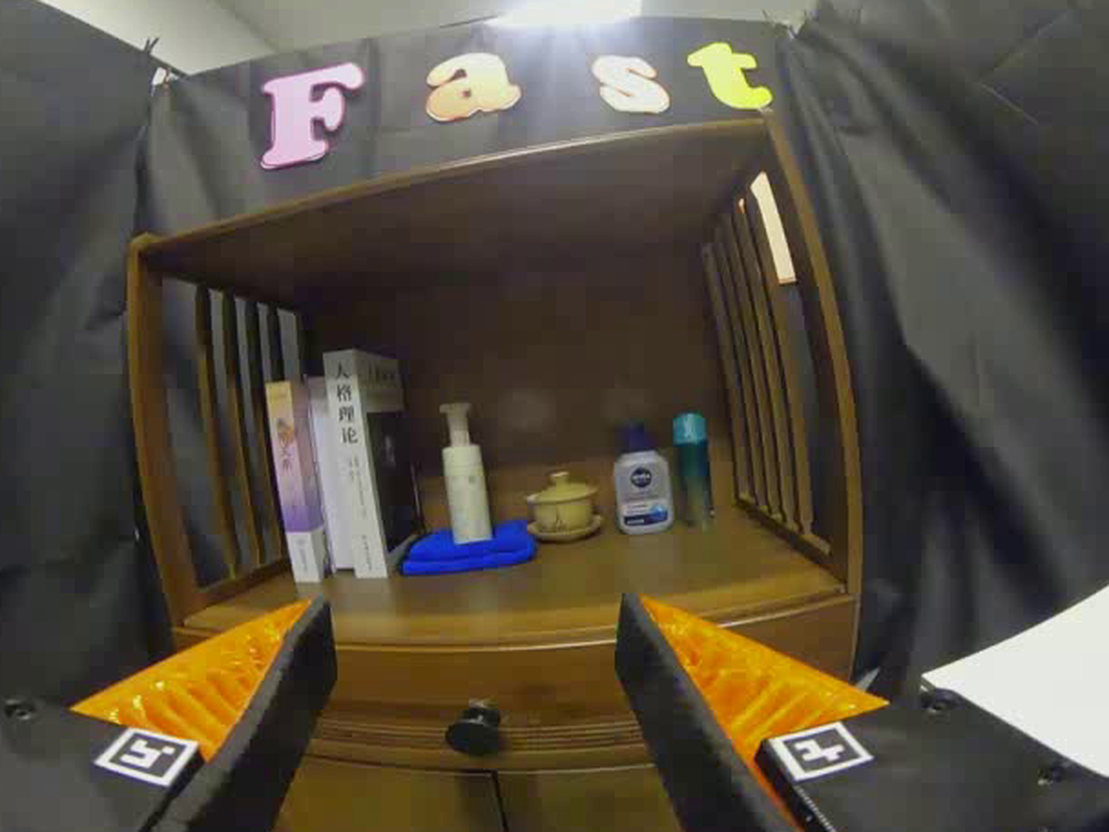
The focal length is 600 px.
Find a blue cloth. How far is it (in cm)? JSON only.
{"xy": [440, 557], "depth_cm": 57.9}
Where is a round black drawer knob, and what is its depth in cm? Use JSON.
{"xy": [473, 734], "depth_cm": 34.0}
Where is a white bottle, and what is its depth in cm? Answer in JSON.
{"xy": [464, 460], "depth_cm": 64.7}
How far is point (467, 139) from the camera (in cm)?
125.7
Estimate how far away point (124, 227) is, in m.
1.133
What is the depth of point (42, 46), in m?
0.909
